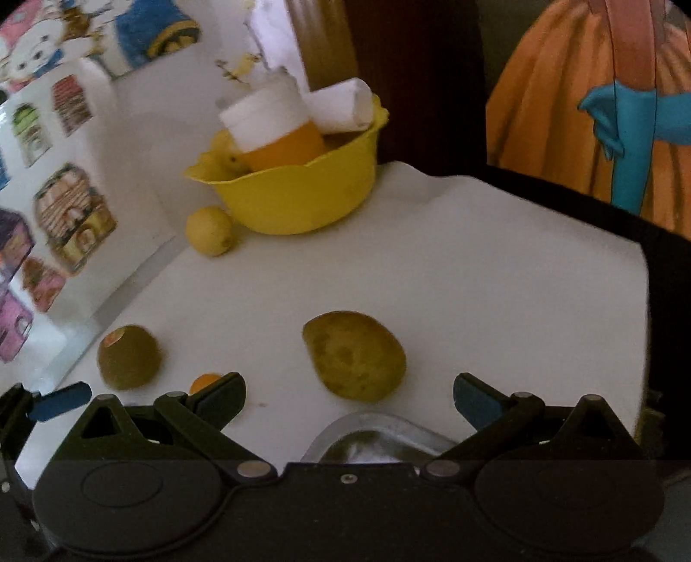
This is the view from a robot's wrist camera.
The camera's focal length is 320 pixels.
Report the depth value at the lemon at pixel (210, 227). 31.2 cm
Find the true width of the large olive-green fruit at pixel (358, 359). 5.0 cm
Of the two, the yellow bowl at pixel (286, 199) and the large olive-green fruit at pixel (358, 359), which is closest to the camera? the large olive-green fruit
